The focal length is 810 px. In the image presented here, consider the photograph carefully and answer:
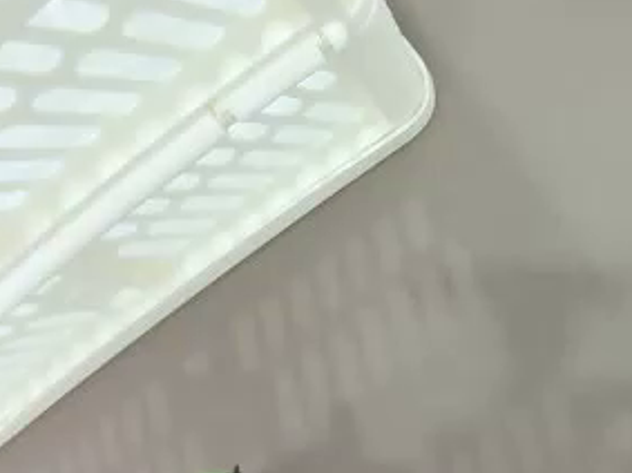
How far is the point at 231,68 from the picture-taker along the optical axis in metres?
0.161

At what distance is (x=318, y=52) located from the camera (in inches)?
6.79

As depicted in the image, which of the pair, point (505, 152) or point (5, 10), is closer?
point (5, 10)

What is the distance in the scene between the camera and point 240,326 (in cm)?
26.4

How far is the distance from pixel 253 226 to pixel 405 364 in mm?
63

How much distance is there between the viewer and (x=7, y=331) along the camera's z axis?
0.650 feet

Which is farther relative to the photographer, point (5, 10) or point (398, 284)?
point (398, 284)

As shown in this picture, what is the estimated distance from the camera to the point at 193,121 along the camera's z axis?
169 mm

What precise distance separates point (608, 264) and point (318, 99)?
10.4cm

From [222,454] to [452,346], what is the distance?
0.084 m

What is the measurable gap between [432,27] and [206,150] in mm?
113

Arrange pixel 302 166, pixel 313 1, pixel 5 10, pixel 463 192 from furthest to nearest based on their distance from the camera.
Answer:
pixel 463 192 → pixel 302 166 → pixel 313 1 → pixel 5 10

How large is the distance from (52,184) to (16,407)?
0.408 ft

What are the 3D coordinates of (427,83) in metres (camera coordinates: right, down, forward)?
(0.034, -0.047, 0.244)

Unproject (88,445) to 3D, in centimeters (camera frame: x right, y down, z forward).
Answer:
(-8.2, 7.3, 27.5)

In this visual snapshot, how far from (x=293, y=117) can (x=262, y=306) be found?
0.085 m

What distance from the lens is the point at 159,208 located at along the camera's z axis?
19.6cm

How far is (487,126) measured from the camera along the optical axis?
0.820 feet

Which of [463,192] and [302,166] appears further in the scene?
[463,192]

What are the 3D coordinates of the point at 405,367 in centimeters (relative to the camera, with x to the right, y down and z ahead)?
(2.7, 4.0, 24.7)

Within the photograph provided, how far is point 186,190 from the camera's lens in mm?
196

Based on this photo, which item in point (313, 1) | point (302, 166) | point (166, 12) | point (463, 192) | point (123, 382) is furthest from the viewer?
point (123, 382)

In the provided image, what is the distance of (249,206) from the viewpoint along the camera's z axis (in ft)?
0.755
